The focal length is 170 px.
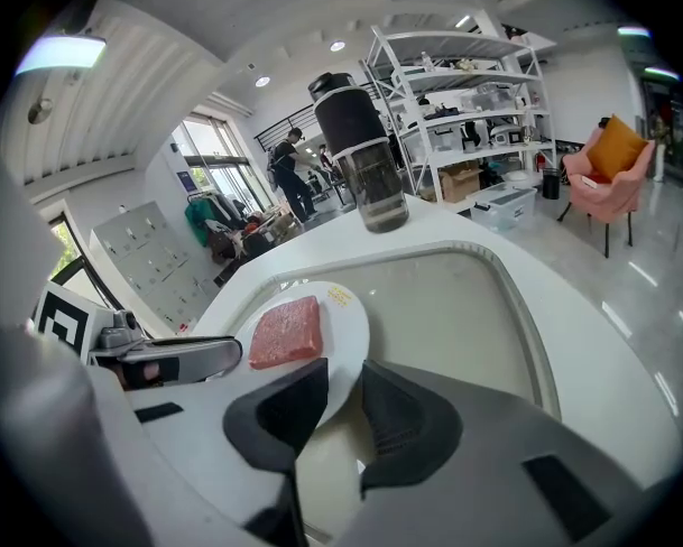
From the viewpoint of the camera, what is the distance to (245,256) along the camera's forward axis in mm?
2719

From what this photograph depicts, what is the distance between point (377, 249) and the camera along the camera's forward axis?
0.807ft

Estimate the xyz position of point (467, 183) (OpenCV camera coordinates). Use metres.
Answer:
(1.250, -0.914, 1.344)

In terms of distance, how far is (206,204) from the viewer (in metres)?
2.312

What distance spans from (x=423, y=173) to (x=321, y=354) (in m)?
1.906

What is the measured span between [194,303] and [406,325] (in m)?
2.408

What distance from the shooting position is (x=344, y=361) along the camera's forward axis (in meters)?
0.114

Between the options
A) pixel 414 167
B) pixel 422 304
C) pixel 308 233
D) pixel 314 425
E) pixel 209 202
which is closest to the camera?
pixel 314 425

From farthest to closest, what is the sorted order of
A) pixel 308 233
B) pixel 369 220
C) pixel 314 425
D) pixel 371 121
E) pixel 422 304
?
pixel 308 233, pixel 369 220, pixel 371 121, pixel 422 304, pixel 314 425

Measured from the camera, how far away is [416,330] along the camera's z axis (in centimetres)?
12.1

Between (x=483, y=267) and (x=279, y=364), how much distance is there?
200 mm

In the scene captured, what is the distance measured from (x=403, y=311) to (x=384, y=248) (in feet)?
0.399

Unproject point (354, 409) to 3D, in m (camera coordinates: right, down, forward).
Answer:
(0.008, 0.090, 0.094)

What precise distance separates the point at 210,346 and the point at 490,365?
207mm

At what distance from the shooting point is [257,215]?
2753 millimetres

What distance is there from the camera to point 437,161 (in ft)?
4.018

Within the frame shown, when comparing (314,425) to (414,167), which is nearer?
(314,425)

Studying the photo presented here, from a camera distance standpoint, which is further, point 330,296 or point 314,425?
point 330,296

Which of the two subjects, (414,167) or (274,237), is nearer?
(414,167)

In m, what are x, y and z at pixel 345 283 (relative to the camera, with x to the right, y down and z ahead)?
(0.006, 0.012, 0.212)

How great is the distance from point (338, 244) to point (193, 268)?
240.7cm

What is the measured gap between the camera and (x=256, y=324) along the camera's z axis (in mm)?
165

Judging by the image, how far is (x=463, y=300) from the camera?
0.119m
